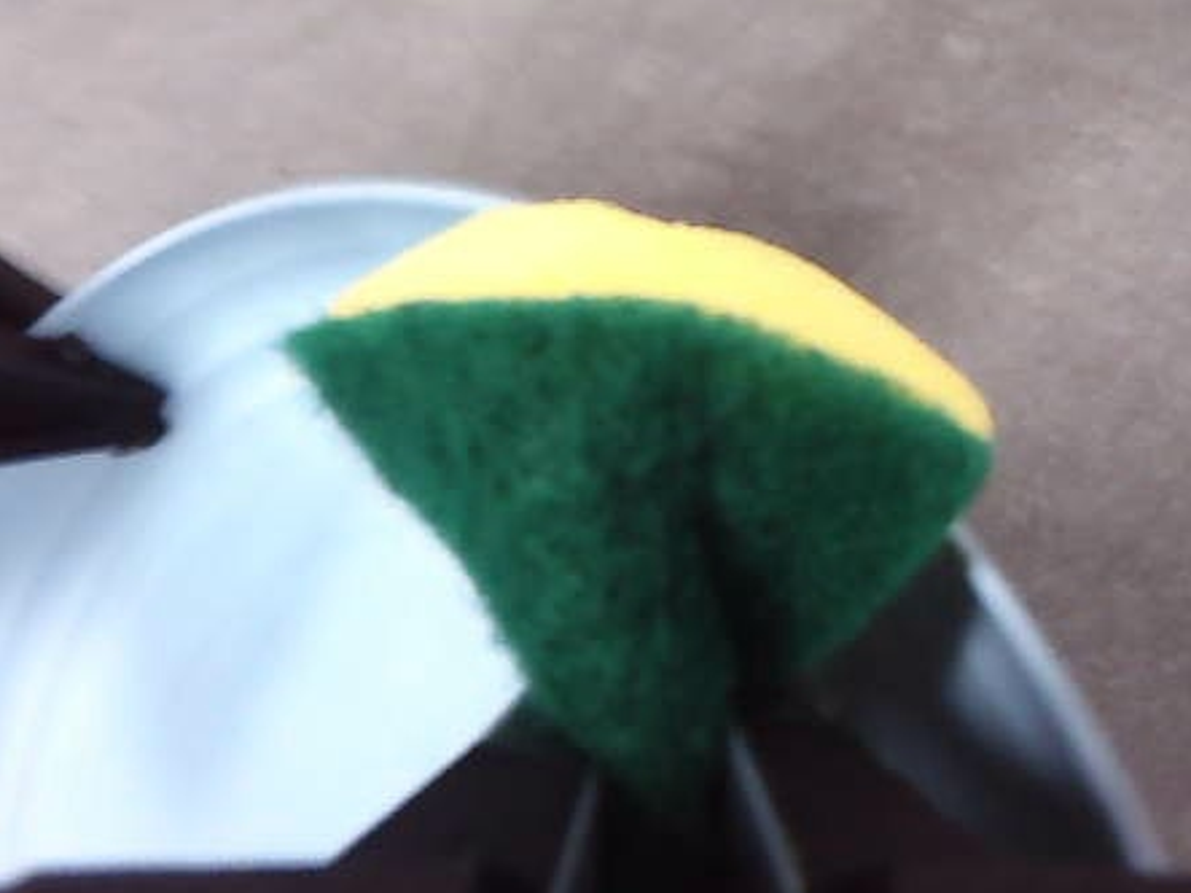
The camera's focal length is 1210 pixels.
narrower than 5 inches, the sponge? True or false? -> true
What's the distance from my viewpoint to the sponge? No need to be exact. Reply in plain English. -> That's 4 inches.
